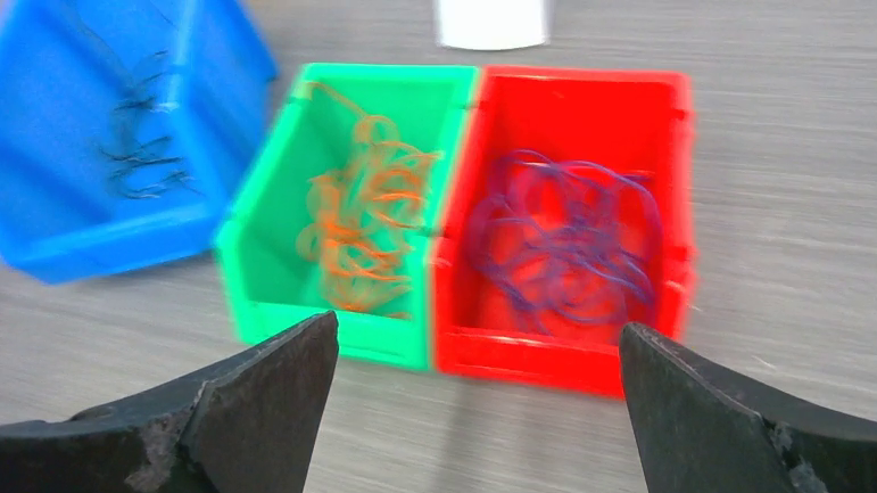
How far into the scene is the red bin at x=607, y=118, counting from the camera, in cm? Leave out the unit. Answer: 30.7
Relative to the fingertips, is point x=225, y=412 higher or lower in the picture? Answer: lower
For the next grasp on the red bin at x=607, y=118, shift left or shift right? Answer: right
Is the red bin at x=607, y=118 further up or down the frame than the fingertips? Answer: up
